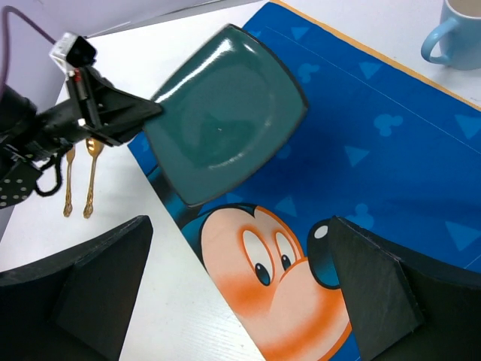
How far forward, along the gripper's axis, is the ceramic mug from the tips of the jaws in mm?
approximately 258 mm
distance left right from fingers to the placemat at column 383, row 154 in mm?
193 mm right
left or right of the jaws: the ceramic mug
right
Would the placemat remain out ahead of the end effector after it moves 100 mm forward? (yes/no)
yes
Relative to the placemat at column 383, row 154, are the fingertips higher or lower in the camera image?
lower
